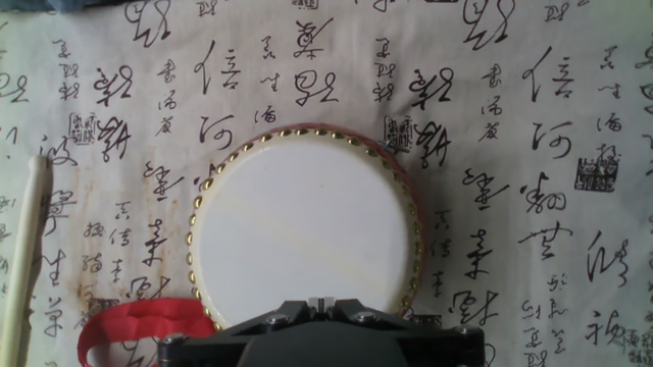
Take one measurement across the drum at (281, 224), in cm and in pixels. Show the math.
True size ≈ 16.1 cm
Edge pixels: (188, 233), (418, 213)
Apparent size = √((418 - 188)² + (233 - 213)²) = 231 px
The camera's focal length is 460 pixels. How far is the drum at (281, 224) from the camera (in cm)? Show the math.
Distance = focal length × true size / apparent size = 460 × 16.1 / 231 = 32.1 cm
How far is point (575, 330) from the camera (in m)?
0.403
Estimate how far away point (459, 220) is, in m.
0.416
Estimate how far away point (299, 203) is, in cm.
31.1
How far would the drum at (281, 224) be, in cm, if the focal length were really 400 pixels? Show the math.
Distance = focal length × true size / apparent size = 400 × 16.1 / 231 = 27.9 cm
